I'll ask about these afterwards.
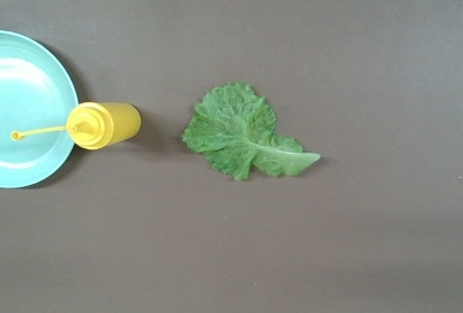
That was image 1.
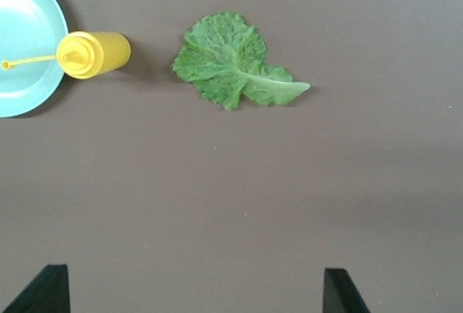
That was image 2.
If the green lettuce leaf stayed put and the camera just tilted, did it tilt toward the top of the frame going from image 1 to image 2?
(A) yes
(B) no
B

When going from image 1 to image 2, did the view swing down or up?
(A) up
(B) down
B

